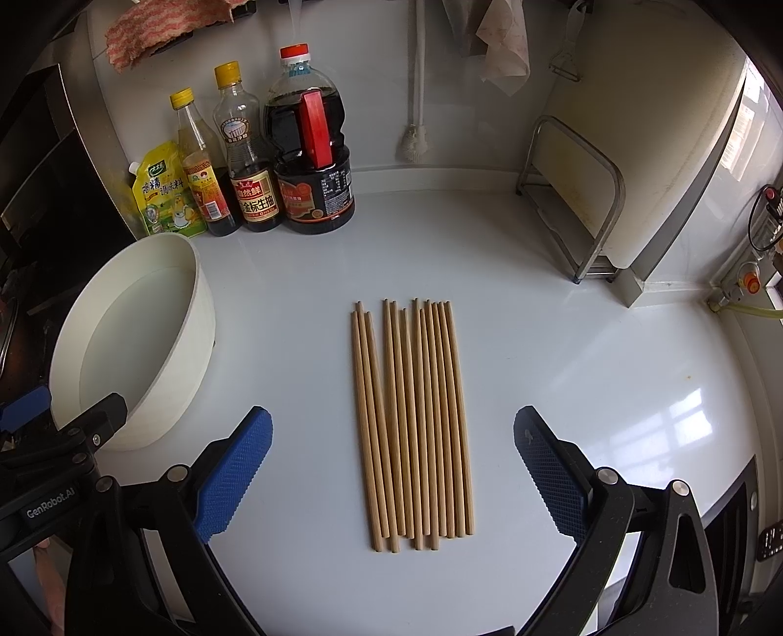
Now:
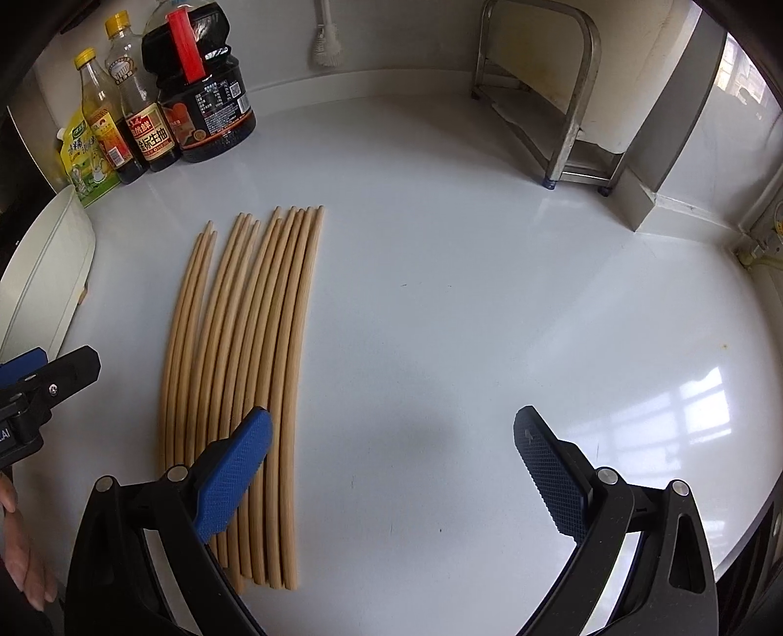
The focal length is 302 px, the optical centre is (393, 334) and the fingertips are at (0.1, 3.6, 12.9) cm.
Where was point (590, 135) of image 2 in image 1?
[607, 254]
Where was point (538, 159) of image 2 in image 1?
[571, 263]
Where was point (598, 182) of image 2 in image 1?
[607, 275]
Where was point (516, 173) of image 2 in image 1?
[553, 272]
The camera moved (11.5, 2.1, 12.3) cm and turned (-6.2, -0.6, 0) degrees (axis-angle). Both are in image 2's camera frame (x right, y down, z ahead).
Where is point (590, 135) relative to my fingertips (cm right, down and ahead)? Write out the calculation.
Same point in image 1: (607, 254)
Lens distortion: too large to triangulate
Estimated depth ≈ 14.9 cm
Right of the camera ≈ 14.4 cm
Down from the camera ≈ -14.5 cm
From the fingertips = (right, down, depth) - fingertips = (14.4, -14.5, 14.9) - (0.1, 3.6, 12.9) = (14.3, -18.1, 2.0) cm
Would the fingertips close on that exact spot? no
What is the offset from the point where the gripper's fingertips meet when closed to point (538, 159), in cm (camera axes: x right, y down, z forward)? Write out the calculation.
Same point in image 1: (571, 263)
Lens distortion: too large to triangulate
Estimated depth ≈ 21.4 cm
Right of the camera ≈ 13.0 cm
Down from the camera ≈ -15.6 cm
From the fingertips = (right, down, depth) - fingertips = (13.0, -15.6, 21.4) - (0.1, 3.6, 12.9) = (12.9, -19.2, 8.5) cm
Would the fingertips close on that exact spot? no
